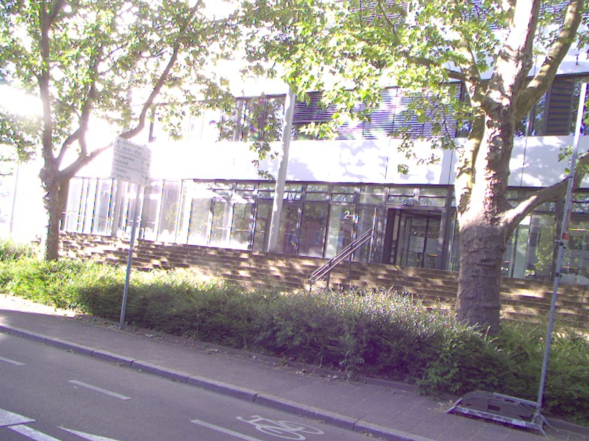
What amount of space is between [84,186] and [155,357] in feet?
89.0

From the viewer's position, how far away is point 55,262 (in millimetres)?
13503

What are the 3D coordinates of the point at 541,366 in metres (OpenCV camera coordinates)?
(3.38, 1.93, 7.68)

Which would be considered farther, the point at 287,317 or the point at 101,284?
the point at 101,284

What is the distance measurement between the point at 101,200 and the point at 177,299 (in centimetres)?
2244

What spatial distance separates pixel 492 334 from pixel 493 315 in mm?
280

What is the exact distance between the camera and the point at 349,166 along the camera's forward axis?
76.9 ft

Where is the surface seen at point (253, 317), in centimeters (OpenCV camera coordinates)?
(-73, 167, 993)

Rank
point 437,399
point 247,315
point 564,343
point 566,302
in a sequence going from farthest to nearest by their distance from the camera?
point 566,302
point 247,315
point 564,343
point 437,399

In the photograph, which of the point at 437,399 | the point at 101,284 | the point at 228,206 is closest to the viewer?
the point at 437,399

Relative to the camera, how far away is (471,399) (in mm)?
7073

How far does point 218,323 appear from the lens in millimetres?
10039

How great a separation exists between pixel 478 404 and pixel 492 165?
135 inches

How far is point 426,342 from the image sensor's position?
810 cm

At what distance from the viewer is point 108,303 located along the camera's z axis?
11.4 m

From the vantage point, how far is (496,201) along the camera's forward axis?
338 inches

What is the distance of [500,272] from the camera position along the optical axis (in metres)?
8.49

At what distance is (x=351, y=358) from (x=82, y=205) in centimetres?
2834

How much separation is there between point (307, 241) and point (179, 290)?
4760cm

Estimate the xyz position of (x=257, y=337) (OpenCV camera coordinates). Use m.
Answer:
(-0.63, 1.93, 9.51)

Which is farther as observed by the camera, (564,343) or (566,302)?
(566,302)

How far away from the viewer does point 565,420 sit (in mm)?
7187

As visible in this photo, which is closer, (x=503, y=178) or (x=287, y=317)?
(x=503, y=178)
